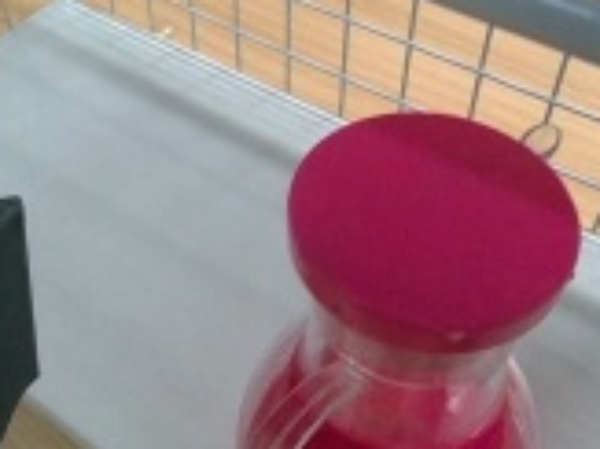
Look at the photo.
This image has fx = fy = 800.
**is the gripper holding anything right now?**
no, it doesn't look like the gripper is holding anything.

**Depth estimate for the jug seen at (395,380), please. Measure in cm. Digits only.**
12.3

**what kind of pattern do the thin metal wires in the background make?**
a square grid

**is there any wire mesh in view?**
yes, there's wire mesh along the top of the photo.

